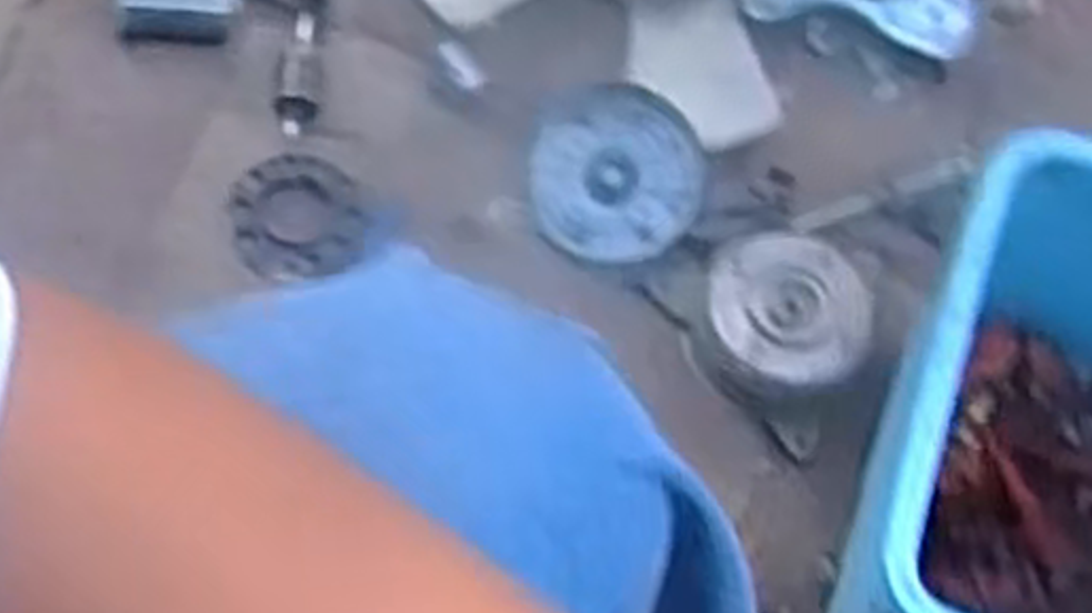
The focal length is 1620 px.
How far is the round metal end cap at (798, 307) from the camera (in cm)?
86.4
